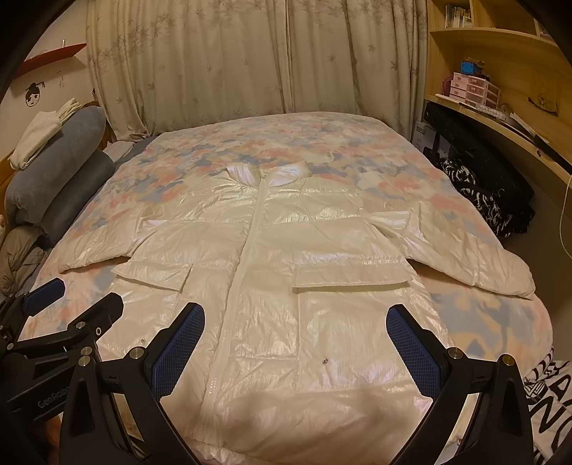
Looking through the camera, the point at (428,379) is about 2.3 inches away.
